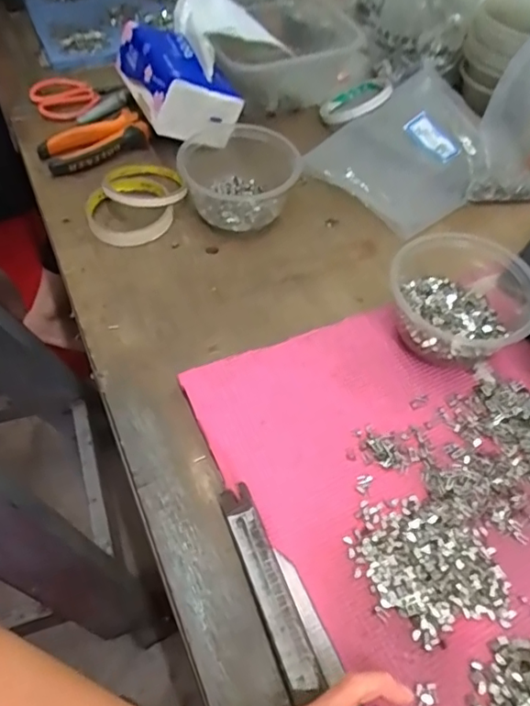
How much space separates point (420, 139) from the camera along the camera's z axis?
621mm

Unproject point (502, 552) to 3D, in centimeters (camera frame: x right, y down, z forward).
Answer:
(15.8, 13.2, 37.7)

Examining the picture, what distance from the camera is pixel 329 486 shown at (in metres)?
0.401

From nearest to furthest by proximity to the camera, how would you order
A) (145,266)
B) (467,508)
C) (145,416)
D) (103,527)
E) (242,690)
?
1. (242,690)
2. (467,508)
3. (145,416)
4. (145,266)
5. (103,527)

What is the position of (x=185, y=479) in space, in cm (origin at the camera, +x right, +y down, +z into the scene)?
(-5.7, 9.1, 41.1)

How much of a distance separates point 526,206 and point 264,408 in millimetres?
377

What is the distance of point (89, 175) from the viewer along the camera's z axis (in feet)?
1.999

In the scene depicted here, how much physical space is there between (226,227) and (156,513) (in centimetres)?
28.9

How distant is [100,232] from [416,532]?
0.381m

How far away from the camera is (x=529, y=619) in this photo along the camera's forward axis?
1.159ft

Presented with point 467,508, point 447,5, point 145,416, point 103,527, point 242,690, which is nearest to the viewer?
point 242,690

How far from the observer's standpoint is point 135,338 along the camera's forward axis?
48.6cm

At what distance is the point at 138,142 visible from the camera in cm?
62.4

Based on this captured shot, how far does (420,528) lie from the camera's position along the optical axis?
38.0cm

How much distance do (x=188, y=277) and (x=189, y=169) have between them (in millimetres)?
123

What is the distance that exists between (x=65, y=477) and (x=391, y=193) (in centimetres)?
92.0

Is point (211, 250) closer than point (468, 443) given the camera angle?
No

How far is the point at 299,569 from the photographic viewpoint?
1.210 feet

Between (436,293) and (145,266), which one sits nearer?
(436,293)

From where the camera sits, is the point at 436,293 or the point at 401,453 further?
the point at 436,293

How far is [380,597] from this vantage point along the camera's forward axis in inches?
14.04

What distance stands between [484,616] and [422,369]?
0.189 meters

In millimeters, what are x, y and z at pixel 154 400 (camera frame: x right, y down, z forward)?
(-88, 37, 451)
